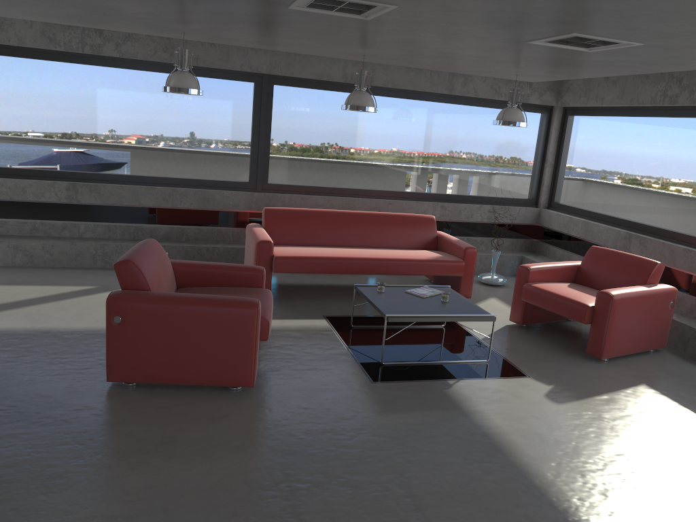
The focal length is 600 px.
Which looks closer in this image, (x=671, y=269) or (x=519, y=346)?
(x=519, y=346)

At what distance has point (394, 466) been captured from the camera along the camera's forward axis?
3.54 m

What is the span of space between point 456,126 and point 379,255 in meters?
2.79

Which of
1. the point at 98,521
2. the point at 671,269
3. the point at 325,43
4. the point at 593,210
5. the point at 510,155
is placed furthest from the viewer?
the point at 510,155

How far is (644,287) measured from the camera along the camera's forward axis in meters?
5.73

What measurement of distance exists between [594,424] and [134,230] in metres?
5.70

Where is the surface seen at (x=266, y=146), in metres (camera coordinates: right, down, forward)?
(-1.05, -1.49, 7.82)

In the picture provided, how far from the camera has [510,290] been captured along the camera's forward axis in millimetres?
7926

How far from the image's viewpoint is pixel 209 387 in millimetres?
4338

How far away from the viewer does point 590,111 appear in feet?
26.9

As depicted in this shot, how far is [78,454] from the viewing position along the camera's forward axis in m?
3.37

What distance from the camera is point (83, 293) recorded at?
20.3 ft

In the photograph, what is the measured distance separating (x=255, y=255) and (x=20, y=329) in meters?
2.30

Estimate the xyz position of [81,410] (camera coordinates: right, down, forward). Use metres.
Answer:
(-1.70, 0.95, 3.86)

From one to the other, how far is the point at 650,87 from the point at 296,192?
448 cm

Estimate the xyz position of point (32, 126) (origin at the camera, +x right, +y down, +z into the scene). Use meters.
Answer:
(-3.71, -1.59, 7.09)

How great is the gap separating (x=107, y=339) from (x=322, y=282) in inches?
143

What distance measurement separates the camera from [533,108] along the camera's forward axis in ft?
28.6

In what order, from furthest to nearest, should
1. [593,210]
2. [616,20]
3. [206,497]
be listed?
[593,210] > [616,20] > [206,497]

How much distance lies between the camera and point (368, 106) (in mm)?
6221

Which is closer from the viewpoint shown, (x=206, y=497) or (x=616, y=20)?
(x=206, y=497)

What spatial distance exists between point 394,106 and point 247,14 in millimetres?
4088

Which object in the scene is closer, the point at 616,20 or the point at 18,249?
the point at 616,20
